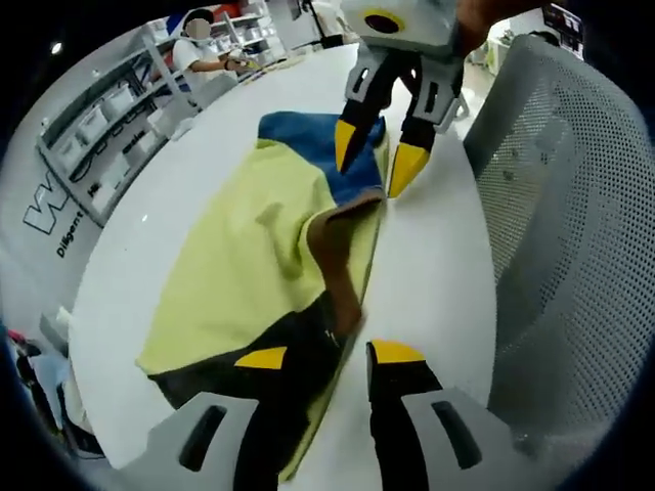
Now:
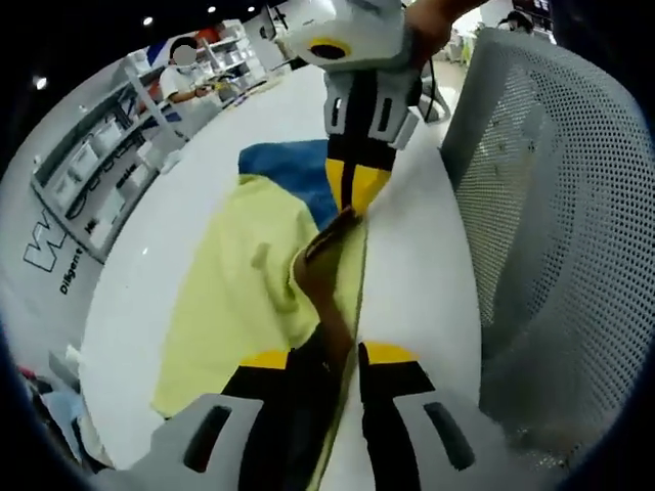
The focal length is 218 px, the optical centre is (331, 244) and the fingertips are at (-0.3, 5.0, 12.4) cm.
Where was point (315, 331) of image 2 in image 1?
[319, 298]
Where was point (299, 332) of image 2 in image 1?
[302, 297]
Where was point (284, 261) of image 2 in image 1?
[294, 224]
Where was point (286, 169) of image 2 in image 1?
[305, 138]
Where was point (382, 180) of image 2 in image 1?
[424, 160]
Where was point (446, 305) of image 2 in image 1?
[461, 298]
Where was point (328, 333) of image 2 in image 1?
[337, 303]
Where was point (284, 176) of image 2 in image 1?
[302, 145]
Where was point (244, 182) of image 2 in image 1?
[262, 146]
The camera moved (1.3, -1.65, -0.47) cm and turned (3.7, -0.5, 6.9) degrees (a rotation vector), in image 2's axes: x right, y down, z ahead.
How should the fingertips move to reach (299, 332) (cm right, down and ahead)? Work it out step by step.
In image 1: (302, 297)
Lens distortion: too large to triangulate
Estimated depth ~ 15.3 cm
Right of the camera ~ -2.4 cm
Down from the camera ~ 6.6 cm
From the fingertips = (right, down, depth) - fingertips = (-2.4, 6.6, 15.3) - (-0.3, 5.0, 12.4) = (-2.1, 1.6, 2.9) cm
Between the fingers? no
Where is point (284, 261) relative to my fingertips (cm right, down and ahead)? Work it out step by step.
In image 1: (294, 224)
Lens distortion: small
Corrected for the turn = (294, 224) rotated by (-3.7, 0.5, -6.9) degrees = (295, 243)
Shift in y = 243 - 261 = -18 px
Pixels from centre = 243 - 244 = -1 px
Depth = (focal length * move down - pixels from centre * move ahead) / shift = (218 * (-1.65) - (-1) * (-0.47)) / (-18) = (-359.7 - 0.47) / (-18) = -360.17 / (-18) = 20.0 cm
Right of the camera ~ -4.5 cm
Down from the camera ~ 1.5 cm
From the fingertips = (right, down, depth) - fingertips = (-4.5, 1.5, 20.0) - (-0.3, 5.0, 12.4) = (-4.2, -3.5, 7.6) cm
Between the fingers? no
